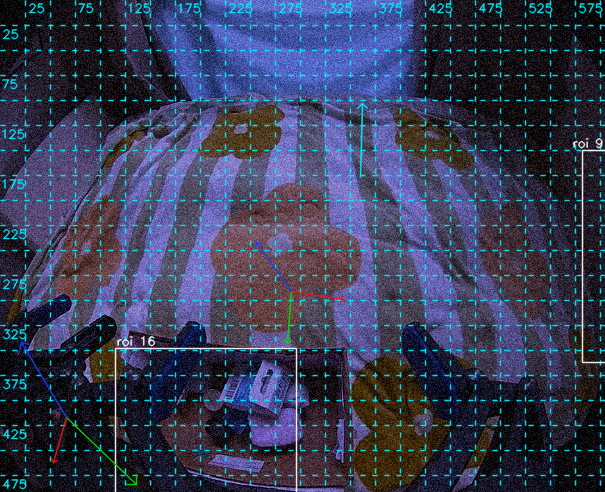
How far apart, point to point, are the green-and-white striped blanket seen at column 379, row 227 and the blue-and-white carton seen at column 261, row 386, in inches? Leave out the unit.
12.5
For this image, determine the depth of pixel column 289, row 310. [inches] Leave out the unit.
13.9
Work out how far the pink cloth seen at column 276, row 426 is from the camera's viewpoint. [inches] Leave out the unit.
9.0
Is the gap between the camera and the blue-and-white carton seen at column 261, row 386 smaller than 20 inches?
Yep.
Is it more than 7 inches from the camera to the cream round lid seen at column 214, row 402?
Yep.
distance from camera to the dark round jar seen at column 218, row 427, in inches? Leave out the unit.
9.8
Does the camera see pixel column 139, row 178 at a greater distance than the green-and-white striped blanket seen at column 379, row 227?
Yep.
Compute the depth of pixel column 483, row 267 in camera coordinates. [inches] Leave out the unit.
13.6
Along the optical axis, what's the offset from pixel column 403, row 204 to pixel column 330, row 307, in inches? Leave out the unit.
-2.7
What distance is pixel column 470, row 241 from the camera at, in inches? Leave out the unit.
14.5
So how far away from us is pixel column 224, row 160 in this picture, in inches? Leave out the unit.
20.4
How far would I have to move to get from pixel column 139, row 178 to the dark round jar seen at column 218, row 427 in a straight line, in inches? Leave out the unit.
23.7
